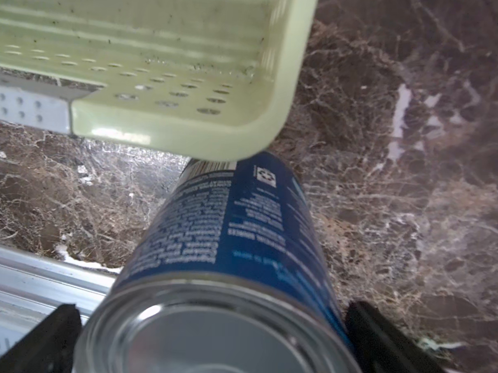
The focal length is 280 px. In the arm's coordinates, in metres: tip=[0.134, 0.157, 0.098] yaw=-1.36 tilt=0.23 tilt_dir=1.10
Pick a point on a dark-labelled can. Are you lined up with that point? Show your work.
Dark-labelled can: at (213, 329)
Where the gripper would land: (210, 320)
Error right in the image ≈ 0.004 m
Error up in the image ≈ 0.015 m (measured parallel to the ground, though from here the point appears below the landing spot)
Image right, in the arm's axes = (cos(yaw), sin(yaw)) = (cos(-1.36), sin(-1.36)) = (0.209, -0.978)
Image up, in the arm's axes = (-sin(yaw), cos(yaw)) = (0.978, 0.209)
Move = error right × image right + error up × image up = 0.004 × (0.209, -0.978) + 0.015 × (0.978, 0.209) = (0.016, -0.001) m
Goal = tip + move = (0.134, 0.157) + (0.016, -0.001) = (0.150, 0.156) m
Length of the move = √(0.016² + (-0.001)²) = 0.016 m
Lined up (within 0.02 m)? 0.016 < 0.02, so yes
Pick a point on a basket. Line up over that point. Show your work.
Basket: at (158, 10)
Where the gripper would land: (210, 320)
Error right in the image ≈ -0.045 m
Error up in the image ≈ 0.105 m
Image right, in the arm's axes = (cos(yaw), sin(yaw)) = (cos(-1.36), sin(-1.36)) = (0.209, -0.978)
Image up, in the arm's axes = (-sin(yaw), cos(yaw)) = (0.978, 0.209)
Move = error right × image right + error up × image up = -0.045 × (0.209, -0.978) + 0.105 × (0.978, 0.209) = (0.093, 0.066) m
Goal = tip + move = (0.134, 0.157) + (0.093, 0.066) = (0.227, 0.223) m
Length of the move = √(0.093² + 0.066²) = 0.114 m
Already lined up (within 0.02 m)? 0.114 ≥ 0.02, so no
